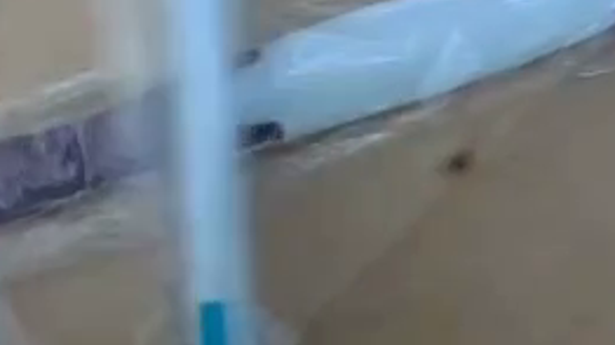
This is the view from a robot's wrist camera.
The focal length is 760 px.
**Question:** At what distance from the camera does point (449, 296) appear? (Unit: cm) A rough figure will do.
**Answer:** 11cm

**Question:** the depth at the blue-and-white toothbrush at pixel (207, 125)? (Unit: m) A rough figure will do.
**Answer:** 0.11m

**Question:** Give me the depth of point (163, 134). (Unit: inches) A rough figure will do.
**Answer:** 4in

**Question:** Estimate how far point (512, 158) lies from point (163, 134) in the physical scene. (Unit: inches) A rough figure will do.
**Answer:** 2in

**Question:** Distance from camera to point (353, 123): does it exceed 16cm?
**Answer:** No

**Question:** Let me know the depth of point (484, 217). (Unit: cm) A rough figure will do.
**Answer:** 11cm

